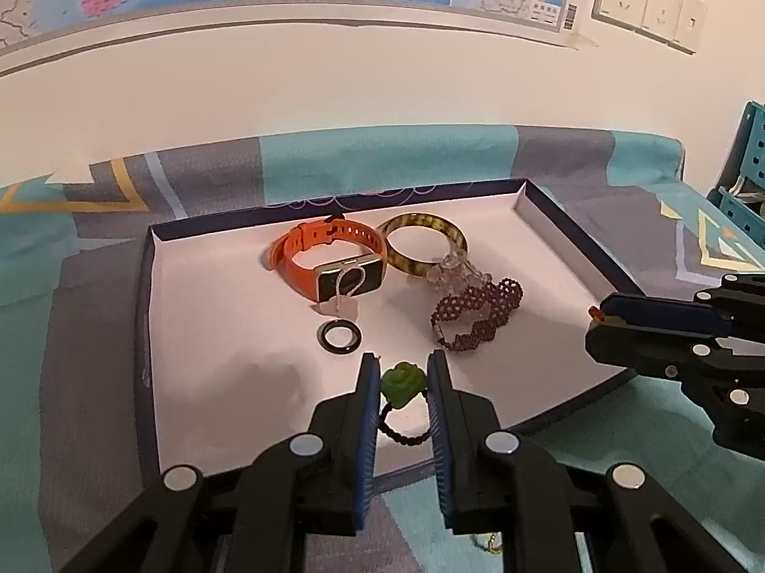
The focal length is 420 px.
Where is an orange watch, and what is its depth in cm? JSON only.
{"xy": [354, 275], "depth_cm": 24.0}
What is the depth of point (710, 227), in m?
0.408
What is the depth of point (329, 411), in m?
0.095
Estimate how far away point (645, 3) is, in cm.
36.4
